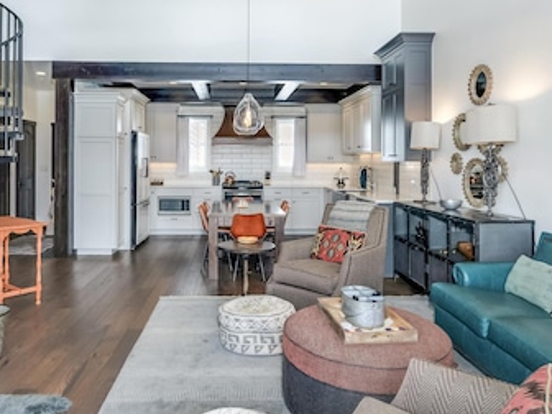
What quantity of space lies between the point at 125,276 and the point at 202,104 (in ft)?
12.1

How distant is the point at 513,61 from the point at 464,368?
2453 millimetres

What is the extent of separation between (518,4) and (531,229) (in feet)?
5.93

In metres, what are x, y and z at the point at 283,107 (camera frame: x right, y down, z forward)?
(0.10, -1.86, 7.51)

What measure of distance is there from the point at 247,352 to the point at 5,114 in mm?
3055

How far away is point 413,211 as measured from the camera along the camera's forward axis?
179 inches

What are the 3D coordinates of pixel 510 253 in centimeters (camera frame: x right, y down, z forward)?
(178, 34, 342)

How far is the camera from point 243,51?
5.42 meters

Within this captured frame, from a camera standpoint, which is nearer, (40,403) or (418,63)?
(40,403)

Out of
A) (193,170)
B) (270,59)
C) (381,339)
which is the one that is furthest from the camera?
(193,170)

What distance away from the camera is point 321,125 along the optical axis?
301 inches

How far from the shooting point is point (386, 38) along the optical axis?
561cm

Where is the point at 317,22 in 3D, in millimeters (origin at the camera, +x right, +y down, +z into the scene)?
(549, -2535, 5479)

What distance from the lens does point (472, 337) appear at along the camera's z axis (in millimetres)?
2740

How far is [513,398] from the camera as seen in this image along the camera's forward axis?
3.79 feet

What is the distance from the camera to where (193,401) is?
234 cm

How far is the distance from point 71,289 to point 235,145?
4146mm

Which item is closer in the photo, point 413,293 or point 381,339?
point 381,339

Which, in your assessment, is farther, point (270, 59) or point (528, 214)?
point (270, 59)

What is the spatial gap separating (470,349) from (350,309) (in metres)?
1.11

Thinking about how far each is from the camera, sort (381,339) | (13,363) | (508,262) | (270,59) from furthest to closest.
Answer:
(270,59) > (508,262) > (13,363) > (381,339)

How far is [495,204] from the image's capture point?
3833mm

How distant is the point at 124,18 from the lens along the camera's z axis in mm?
5194
